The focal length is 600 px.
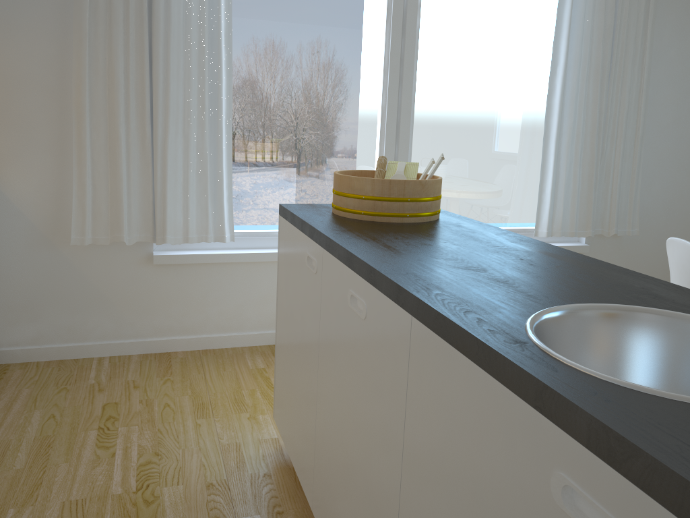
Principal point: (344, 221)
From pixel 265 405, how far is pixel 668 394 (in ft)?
7.14

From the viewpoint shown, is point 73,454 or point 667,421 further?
point 73,454

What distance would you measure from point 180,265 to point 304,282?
1.49 meters

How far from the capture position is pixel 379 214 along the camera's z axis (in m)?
1.90

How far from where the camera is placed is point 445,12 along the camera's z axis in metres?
3.48

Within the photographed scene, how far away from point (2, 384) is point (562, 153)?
330cm

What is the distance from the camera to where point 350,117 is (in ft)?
11.2

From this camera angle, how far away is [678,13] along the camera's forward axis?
388 centimetres

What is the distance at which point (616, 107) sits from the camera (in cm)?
376

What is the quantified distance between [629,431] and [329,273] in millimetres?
1044

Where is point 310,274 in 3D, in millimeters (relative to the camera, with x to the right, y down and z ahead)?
(-102, 158, 1788)

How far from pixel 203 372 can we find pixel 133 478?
90cm

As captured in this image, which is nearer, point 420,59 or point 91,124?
point 91,124

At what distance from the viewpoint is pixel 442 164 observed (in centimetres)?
364

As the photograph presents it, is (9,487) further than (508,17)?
No

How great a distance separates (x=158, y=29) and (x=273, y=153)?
34.1 inches

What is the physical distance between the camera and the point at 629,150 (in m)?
3.86

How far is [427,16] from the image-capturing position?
136 inches

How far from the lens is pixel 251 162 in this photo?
328cm

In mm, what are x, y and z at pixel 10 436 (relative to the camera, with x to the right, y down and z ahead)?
(-1296, 834, 2310)

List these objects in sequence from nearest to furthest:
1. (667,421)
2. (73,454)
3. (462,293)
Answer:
(667,421), (462,293), (73,454)

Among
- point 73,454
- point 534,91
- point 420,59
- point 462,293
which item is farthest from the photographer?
point 534,91

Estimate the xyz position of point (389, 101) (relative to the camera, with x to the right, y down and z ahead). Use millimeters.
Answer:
(254, -689, 3432)
